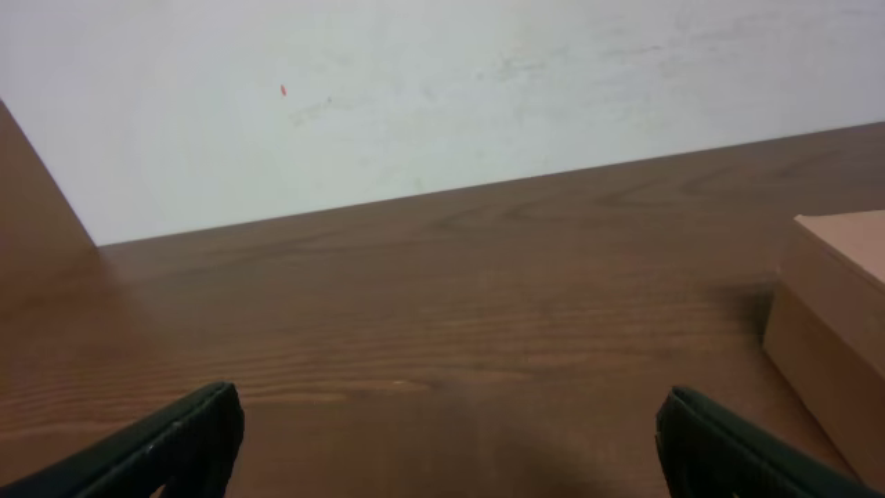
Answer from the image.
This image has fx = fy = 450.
how much do we shift the wrist sideways to center the fingers on the box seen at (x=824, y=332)
Give it in meters. -> 0.201 to the right
how far is the box in front of gripper along the direction its pointing
Give it in meters. Number only. -> 0.122
